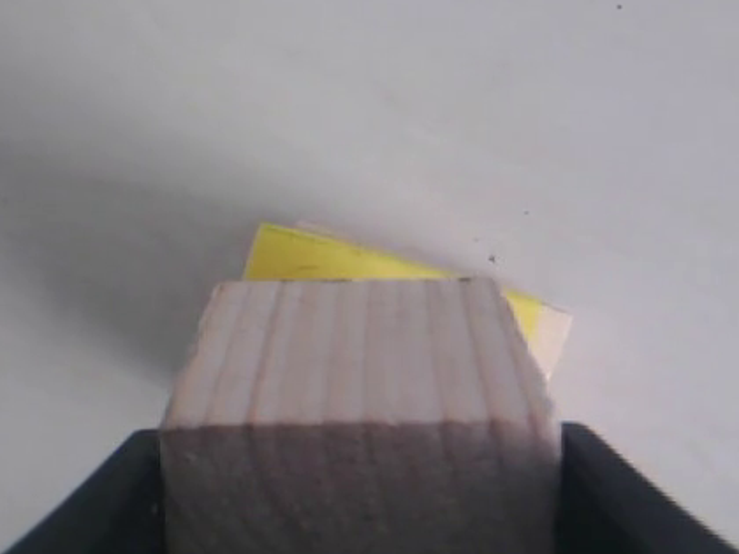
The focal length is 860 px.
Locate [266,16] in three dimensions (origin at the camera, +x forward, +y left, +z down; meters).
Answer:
(0.322, 0.039, -0.098)

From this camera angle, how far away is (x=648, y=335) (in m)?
0.306

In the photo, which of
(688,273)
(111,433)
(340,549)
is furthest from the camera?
(111,433)

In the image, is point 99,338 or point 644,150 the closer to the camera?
point 644,150

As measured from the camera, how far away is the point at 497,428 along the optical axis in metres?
0.101

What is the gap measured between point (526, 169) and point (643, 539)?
234 mm

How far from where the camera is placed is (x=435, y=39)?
31.4 cm

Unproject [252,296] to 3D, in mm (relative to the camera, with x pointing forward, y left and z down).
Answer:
(135, 18, 3)

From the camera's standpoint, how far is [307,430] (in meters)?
0.100

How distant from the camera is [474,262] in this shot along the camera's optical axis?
1.029ft

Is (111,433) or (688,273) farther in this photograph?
(111,433)

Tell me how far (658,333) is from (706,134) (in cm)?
7.1

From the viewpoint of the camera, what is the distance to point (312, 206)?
1.053ft

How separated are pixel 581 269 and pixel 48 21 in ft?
0.733

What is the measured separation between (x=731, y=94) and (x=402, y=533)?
0.260 metres

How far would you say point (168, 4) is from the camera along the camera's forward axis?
1.073 feet

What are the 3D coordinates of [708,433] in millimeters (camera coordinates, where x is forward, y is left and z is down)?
(304, -116, 54)

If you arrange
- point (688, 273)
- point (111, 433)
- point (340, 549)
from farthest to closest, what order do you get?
point (111, 433) → point (688, 273) → point (340, 549)

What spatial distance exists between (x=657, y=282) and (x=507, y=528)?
219 mm

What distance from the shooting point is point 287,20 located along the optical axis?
32.1cm

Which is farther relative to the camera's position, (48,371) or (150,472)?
(48,371)

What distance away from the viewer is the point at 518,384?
0.109m

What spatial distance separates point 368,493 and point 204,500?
0.064ft
